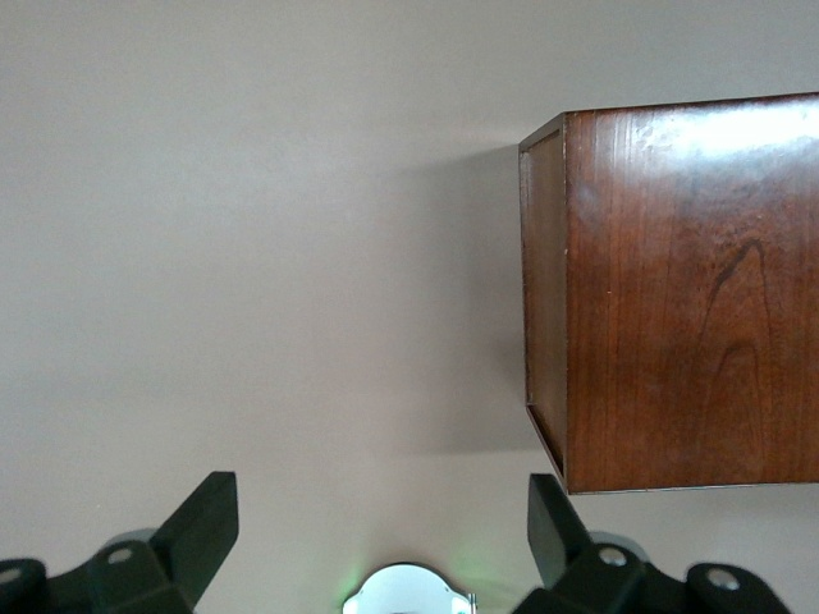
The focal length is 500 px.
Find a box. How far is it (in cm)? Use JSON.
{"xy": [691, 294], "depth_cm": 42.4}
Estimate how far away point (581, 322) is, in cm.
43.2
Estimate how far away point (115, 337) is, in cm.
67.0
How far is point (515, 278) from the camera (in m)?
0.636
